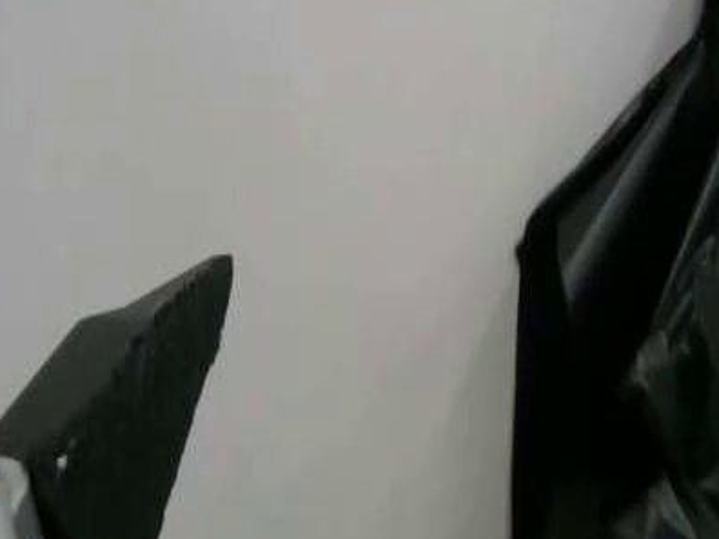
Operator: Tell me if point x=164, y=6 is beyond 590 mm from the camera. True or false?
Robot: False.
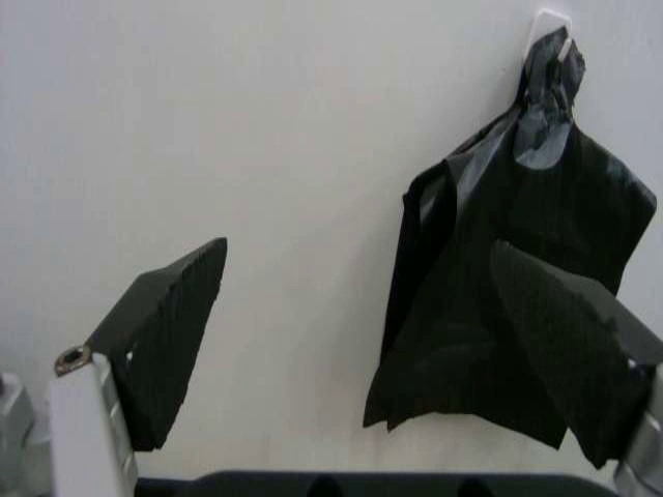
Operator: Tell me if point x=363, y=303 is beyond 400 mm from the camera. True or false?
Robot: True.
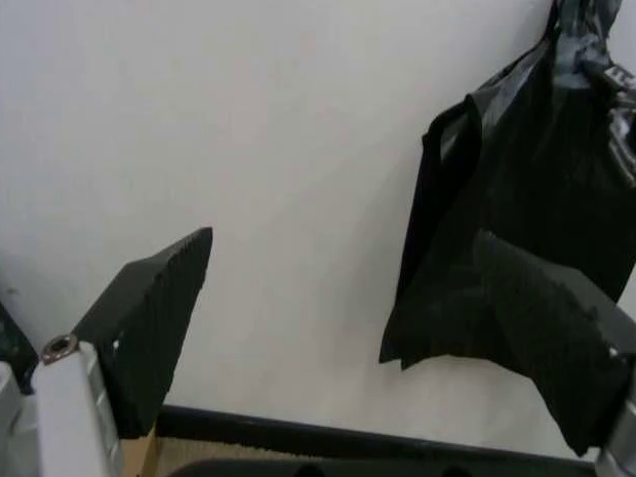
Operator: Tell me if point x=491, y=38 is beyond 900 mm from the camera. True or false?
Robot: False.
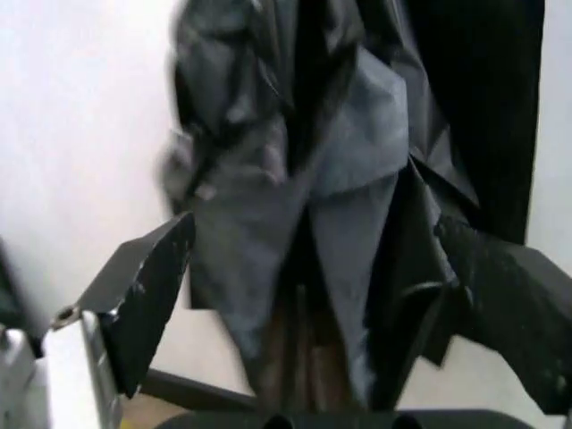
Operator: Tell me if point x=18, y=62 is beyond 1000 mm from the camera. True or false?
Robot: False.
